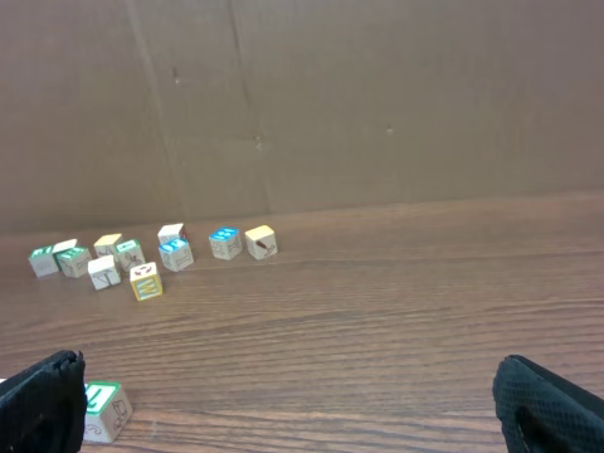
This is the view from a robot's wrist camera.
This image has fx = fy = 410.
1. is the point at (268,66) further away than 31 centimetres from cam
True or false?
true
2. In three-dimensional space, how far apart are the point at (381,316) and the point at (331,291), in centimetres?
roughly 6.8 centimetres
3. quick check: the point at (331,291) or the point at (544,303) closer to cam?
The point at (544,303), I think.
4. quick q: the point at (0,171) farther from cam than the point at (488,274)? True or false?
true
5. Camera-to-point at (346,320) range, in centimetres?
The camera is 39.2 centimetres from the point at (346,320).
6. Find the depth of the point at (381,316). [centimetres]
Around 39.1 centimetres.
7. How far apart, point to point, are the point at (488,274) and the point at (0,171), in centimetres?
~80.8 centimetres
